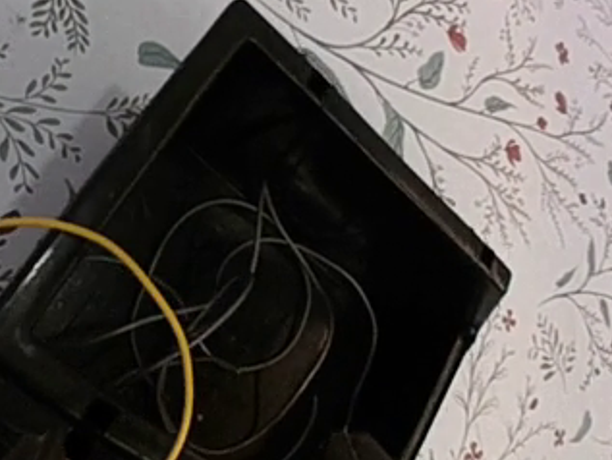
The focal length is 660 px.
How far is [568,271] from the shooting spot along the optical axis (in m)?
0.398

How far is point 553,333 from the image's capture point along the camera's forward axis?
0.381 m

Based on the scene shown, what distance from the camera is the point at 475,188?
1.152ft

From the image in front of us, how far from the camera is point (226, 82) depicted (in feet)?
0.649

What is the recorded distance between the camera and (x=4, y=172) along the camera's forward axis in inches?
8.26

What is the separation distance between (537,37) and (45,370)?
0.381 m

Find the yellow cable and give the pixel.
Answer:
(190, 375)

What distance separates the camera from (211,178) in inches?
9.85

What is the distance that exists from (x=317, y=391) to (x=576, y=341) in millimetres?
209

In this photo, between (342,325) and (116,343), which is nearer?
(116,343)

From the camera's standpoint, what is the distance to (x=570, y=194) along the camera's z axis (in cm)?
40.9

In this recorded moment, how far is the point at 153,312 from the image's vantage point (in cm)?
22.9

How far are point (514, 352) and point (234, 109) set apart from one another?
9.14 inches

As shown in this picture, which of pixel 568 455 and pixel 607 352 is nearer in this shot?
pixel 568 455

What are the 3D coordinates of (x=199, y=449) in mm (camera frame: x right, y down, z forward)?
(-37, 83, 237)

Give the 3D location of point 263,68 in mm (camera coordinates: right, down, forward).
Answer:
(-12, -47, 187)

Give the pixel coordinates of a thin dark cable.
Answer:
(250,323)

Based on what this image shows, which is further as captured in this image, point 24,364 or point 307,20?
point 307,20

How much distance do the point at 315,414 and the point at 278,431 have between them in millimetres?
18
